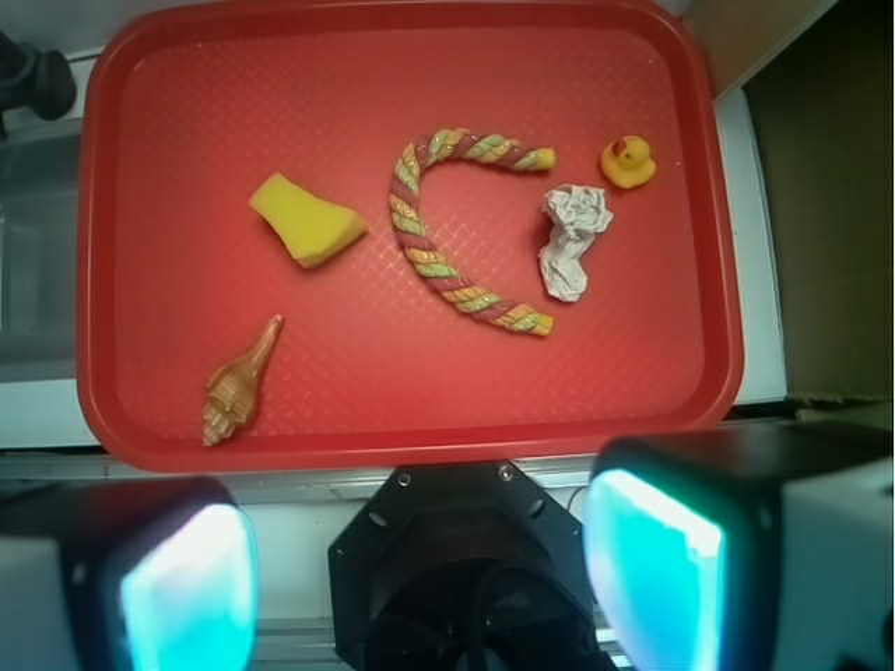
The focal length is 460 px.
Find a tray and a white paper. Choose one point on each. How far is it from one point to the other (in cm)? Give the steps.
Tray: pixel (97, 280), depth ≈ 28.1 cm
White paper: pixel (572, 241), depth ≈ 27.4 cm
Offset across the image ≈ 29.7 cm
Depth offset = 28.1 - 27.4 = 0.7 cm
Total distance = sqrt(offset across the image^2 + depth offset^2) = sqrt(29.7^2 + 0.7^2) = 29.7 cm
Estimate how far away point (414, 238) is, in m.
0.285
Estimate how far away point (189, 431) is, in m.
0.284
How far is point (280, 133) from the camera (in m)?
0.295
